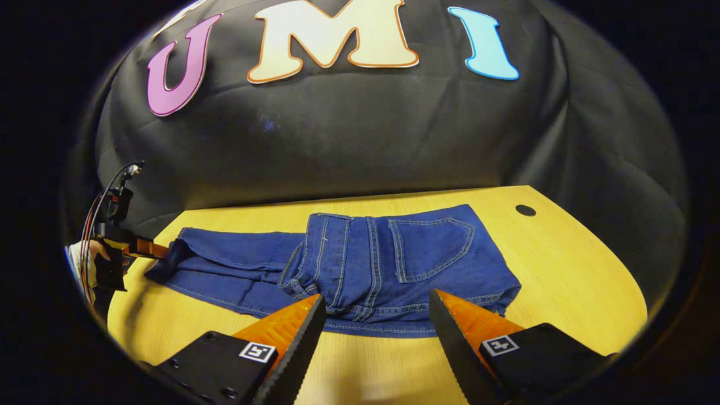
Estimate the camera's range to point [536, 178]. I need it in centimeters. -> 51.1
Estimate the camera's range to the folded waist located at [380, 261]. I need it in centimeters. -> 25.5
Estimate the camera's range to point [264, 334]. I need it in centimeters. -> 8.0
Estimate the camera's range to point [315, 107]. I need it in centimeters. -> 38.5
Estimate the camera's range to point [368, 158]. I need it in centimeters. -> 45.7
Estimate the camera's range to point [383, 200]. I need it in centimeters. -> 49.5
